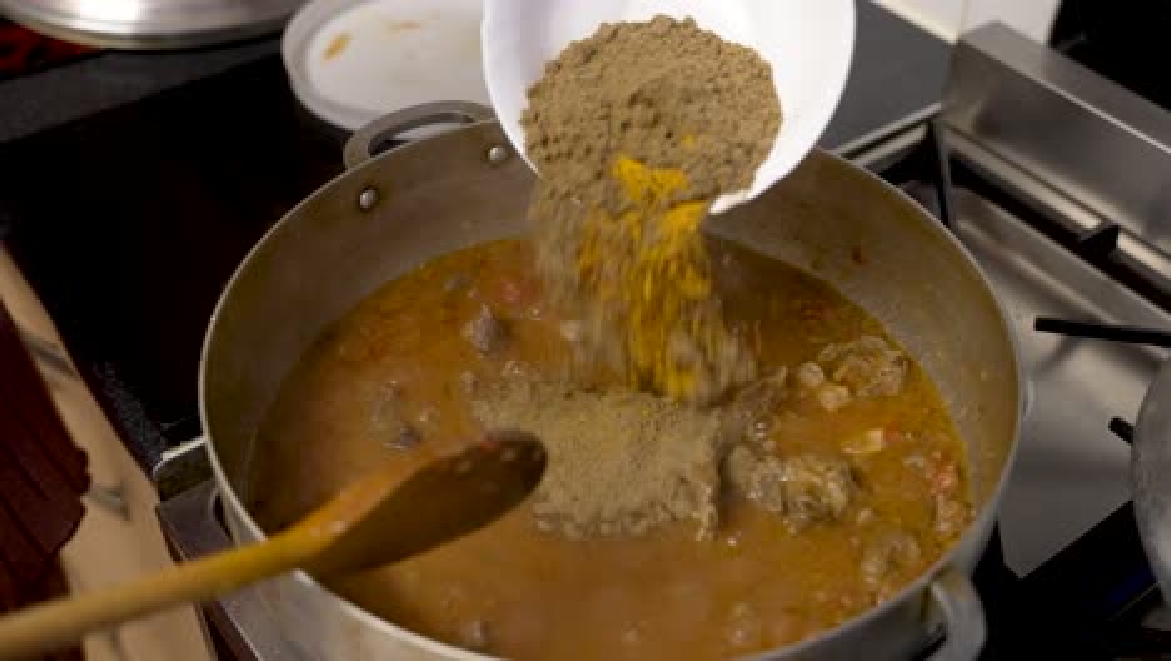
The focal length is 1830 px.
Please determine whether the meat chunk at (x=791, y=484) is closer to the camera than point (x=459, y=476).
No

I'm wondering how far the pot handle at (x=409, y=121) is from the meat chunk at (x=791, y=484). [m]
0.249 metres

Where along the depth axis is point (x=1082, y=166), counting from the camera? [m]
0.912 metres

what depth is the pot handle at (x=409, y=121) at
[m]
0.858 metres

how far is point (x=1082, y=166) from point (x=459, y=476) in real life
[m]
0.425 metres

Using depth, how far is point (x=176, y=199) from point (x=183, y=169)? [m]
0.026 metres

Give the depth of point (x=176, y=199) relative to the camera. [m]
0.936 metres

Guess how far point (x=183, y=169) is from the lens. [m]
0.955 metres

